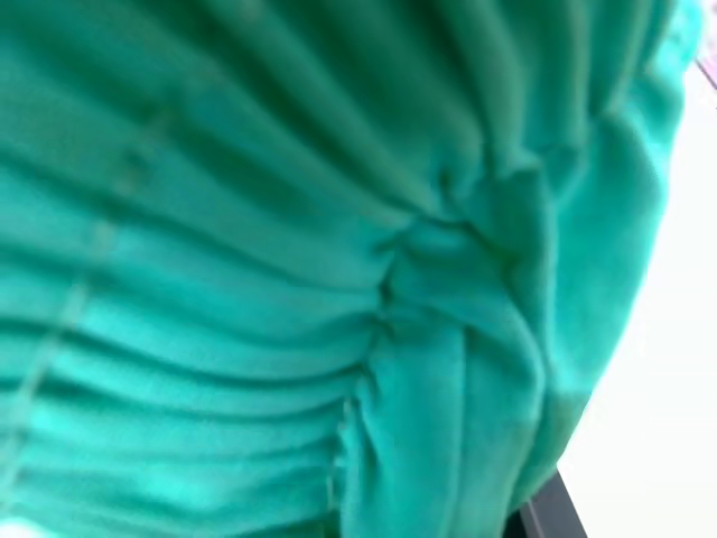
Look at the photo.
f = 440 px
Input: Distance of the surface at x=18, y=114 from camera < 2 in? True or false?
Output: false
